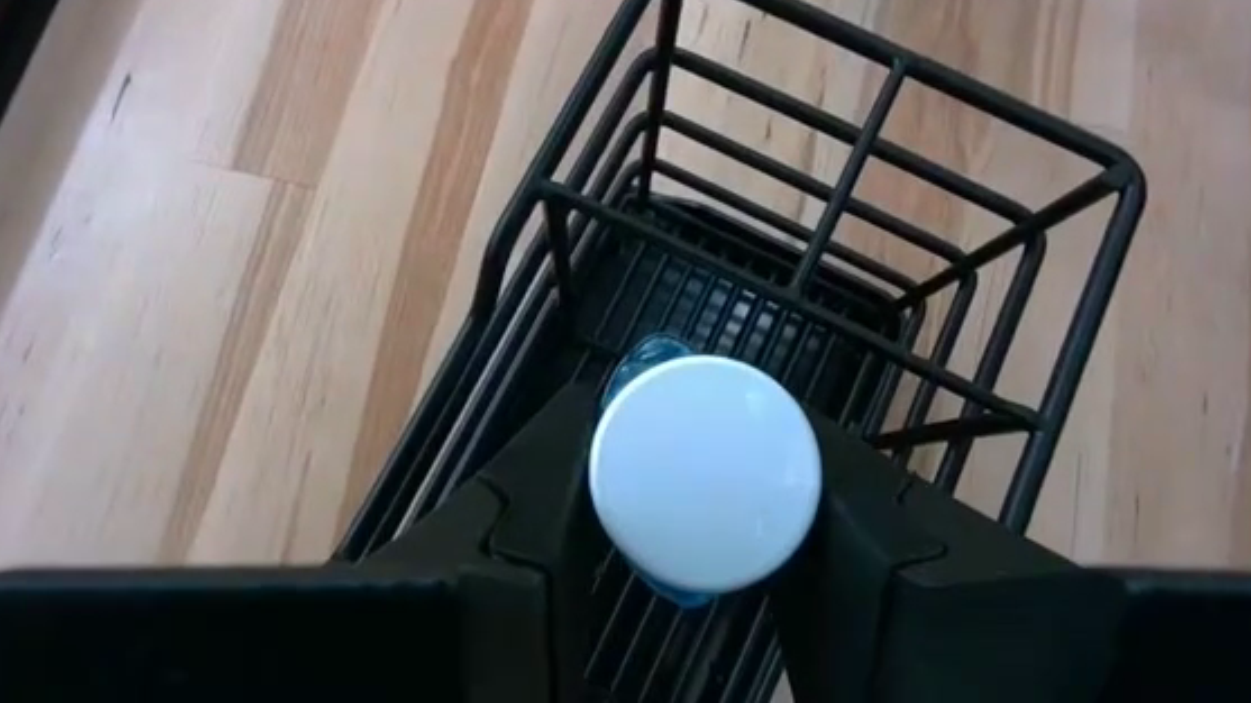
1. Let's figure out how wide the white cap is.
2.4 centimetres
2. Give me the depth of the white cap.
7.6 centimetres
